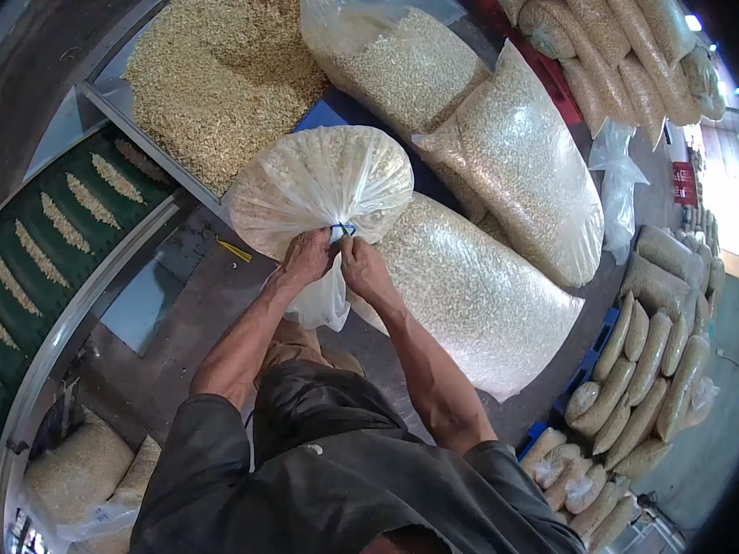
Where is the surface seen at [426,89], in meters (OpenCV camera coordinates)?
(0.204, -0.620, 0.784)

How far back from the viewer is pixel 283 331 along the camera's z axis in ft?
2.158

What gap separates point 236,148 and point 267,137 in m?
0.136

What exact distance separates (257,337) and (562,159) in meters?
1.045

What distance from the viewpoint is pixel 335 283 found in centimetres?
56.3

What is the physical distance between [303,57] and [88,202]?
1.175 metres

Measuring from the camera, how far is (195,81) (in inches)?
37.32

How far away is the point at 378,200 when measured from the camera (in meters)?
0.598

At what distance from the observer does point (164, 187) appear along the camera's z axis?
1097 mm

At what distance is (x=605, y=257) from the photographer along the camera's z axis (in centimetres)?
176.5

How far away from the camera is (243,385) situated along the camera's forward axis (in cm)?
35.9

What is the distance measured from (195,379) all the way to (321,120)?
963 millimetres

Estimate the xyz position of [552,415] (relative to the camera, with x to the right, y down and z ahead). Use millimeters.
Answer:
(1727, 1262, 1999)

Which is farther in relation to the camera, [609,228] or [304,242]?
[609,228]

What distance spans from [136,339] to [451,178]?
1.642 meters

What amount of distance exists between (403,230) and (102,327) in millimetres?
1512

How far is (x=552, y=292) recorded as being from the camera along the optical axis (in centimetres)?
89.0

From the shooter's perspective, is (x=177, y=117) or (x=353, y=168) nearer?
(x=353, y=168)

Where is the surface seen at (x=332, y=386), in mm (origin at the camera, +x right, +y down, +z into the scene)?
(-67, 209, 513)

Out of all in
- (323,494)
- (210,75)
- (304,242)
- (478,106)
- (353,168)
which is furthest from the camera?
(210,75)

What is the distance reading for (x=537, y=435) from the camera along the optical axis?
6.639ft

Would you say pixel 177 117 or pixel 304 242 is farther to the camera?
pixel 177 117

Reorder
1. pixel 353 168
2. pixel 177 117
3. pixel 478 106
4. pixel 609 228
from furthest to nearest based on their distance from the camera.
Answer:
pixel 609 228 > pixel 177 117 > pixel 478 106 > pixel 353 168
